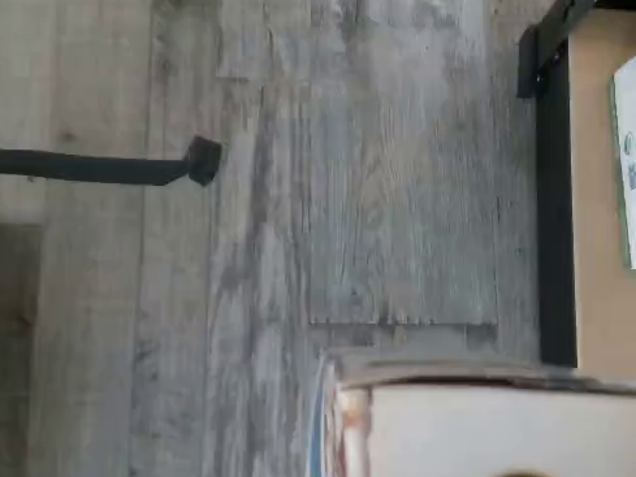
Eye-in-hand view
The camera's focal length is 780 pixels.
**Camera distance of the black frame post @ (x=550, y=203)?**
53.1 cm

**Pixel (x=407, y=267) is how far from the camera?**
55.3 cm

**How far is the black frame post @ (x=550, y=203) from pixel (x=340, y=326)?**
16.7 cm

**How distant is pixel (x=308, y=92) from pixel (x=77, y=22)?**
17.5 cm

